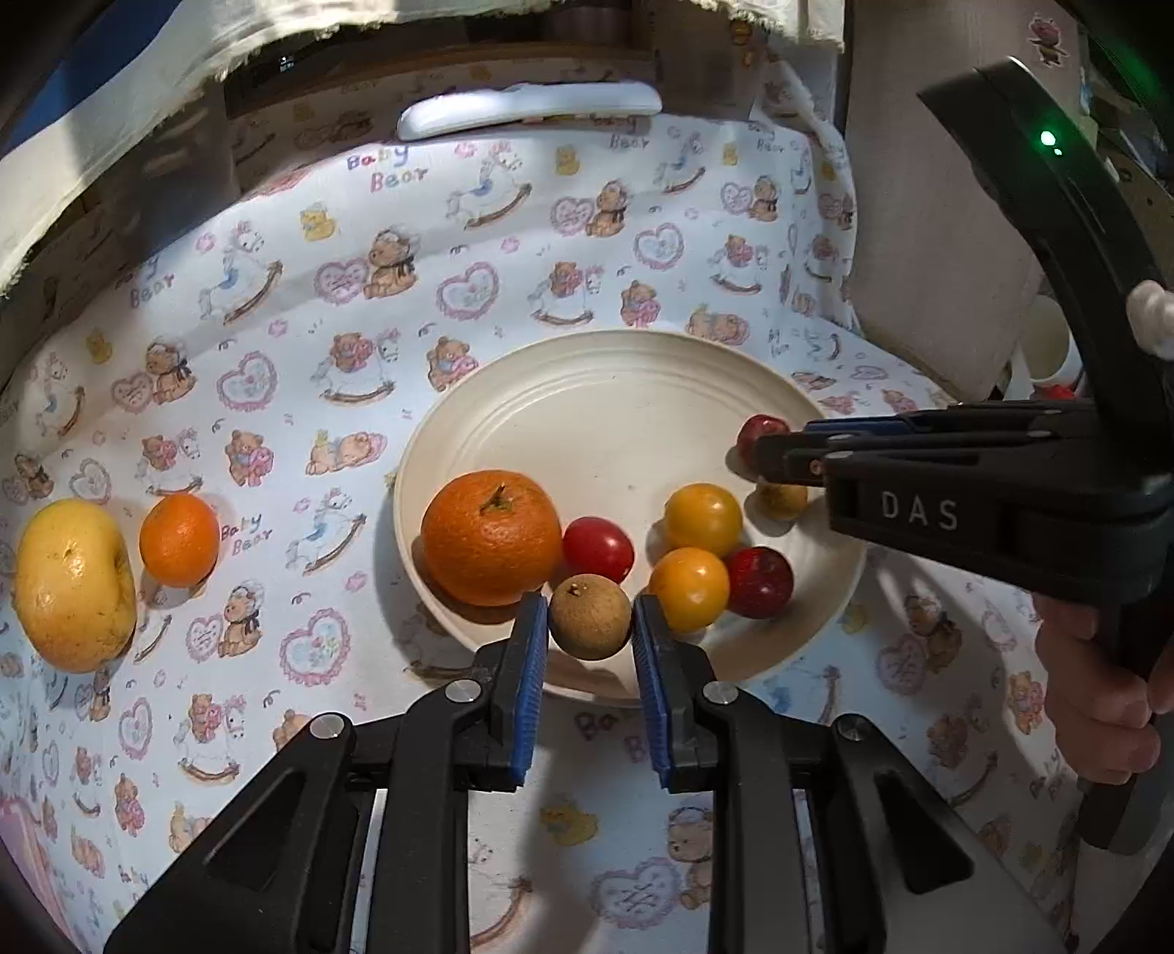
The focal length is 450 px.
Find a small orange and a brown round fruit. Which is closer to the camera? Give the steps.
Small orange: pixel (491, 534), depth ~ 13.8 cm
Brown round fruit: pixel (588, 607), depth ~ 11.3 cm
Comparison: 11.3 < 13.8
Closer to the camera: brown round fruit
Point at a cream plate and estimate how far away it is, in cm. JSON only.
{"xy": [617, 419], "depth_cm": 22.2}
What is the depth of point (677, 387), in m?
0.236
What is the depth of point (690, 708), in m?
0.075
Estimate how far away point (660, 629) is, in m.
0.102
